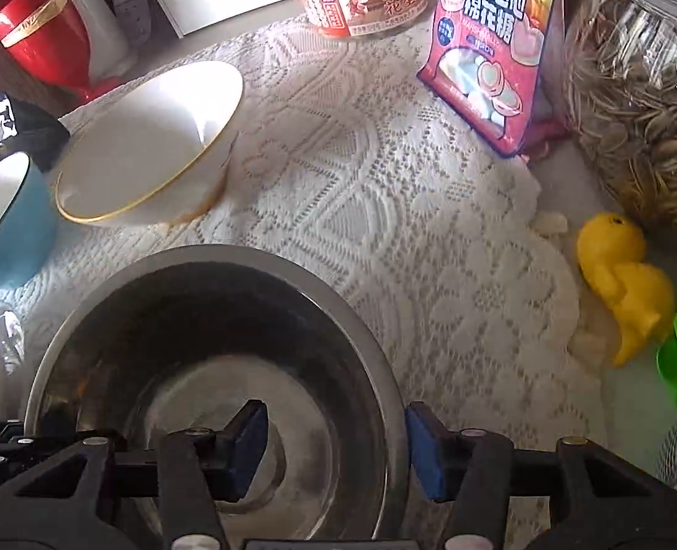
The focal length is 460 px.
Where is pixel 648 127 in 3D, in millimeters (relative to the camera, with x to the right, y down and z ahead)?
(129, -63, 156)

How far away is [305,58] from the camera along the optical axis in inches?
15.93

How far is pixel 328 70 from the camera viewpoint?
0.38 metres

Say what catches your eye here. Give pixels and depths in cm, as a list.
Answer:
- pink candy bag [500,25]: 24.2 cm
- yellow duck toy [624,280]: 18.1 cm
- red ornament [40,32]: 105.2 cm

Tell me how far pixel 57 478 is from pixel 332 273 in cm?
20.3

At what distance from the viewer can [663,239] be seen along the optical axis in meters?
0.19

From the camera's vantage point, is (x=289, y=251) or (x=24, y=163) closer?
(x=289, y=251)

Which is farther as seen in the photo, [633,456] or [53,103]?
[53,103]

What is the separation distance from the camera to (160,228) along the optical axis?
1.079 ft

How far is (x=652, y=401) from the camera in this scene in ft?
0.57

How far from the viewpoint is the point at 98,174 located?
0.32m

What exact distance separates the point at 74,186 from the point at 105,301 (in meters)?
0.18

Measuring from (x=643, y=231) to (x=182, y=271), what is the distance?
0.21 metres

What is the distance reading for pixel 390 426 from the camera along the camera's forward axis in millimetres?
126

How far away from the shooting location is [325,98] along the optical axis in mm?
357

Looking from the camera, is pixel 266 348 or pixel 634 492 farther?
pixel 266 348

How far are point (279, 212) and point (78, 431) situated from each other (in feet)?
0.61

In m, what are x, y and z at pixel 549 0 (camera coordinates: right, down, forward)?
(0.109, -0.144, 0.192)
